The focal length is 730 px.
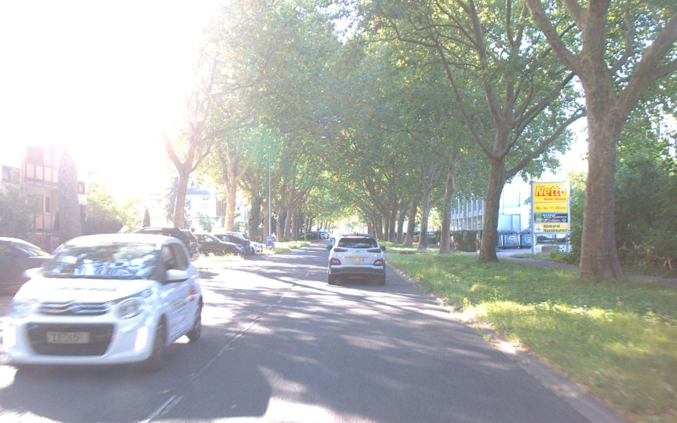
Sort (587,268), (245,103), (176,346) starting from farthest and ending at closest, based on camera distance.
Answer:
(245,103) > (587,268) > (176,346)

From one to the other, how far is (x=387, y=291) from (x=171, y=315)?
1191 centimetres

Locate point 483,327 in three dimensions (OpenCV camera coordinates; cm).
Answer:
(245, 187, 1217)

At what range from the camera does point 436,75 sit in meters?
41.7

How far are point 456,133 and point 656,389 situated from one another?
1499 inches

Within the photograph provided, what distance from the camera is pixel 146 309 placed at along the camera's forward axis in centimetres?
839

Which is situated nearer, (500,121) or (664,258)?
(664,258)

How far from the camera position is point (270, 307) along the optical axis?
1530cm

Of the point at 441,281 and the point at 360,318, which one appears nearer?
the point at 360,318

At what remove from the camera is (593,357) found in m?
8.14

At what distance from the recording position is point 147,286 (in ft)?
28.3

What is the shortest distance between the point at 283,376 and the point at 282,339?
275 centimetres

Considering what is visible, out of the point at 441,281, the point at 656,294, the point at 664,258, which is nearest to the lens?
the point at 656,294

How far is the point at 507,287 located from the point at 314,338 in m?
8.66

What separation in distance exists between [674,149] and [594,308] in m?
15.6

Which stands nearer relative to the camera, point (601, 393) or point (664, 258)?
point (601, 393)

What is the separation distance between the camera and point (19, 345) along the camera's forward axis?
399 inches

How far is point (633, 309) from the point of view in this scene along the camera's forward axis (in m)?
12.4

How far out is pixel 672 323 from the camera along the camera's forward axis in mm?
10437

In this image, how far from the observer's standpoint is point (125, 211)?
170 feet

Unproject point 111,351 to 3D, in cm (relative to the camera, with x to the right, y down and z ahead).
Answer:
(-253, 149, 818)

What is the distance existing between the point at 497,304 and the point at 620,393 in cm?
706

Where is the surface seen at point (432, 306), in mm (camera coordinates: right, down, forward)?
(2060, 1991, 15892)
